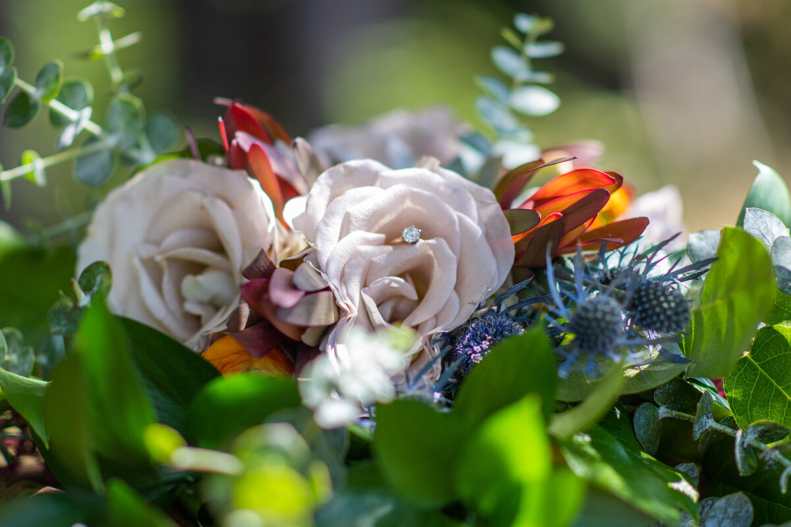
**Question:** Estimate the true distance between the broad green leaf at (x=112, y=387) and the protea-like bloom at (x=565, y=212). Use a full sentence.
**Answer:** The estimated distance from the protea-like bloom at (x=565, y=212) to the broad green leaf at (x=112, y=387) is 16.8 cm.

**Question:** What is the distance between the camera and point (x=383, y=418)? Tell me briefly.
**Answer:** Point (x=383, y=418) is at a depth of 21.7 cm.

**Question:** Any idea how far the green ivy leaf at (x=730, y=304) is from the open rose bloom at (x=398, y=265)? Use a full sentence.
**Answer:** The direct distance between the green ivy leaf at (x=730, y=304) and the open rose bloom at (x=398, y=265) works out to 11.5 cm.

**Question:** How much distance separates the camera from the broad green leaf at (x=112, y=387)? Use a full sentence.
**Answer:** The distance between the lens and the broad green leaf at (x=112, y=387) is 21.9 cm.

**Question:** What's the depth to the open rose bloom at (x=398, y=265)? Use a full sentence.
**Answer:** Measured from the camera, the open rose bloom at (x=398, y=265) is 28.5 cm away.

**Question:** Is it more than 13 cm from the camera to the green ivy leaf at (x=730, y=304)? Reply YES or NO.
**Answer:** YES.

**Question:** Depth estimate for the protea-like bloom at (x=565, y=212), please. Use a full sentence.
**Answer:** Seen from the camera, the protea-like bloom at (x=565, y=212) lies at a depth of 28.6 cm.

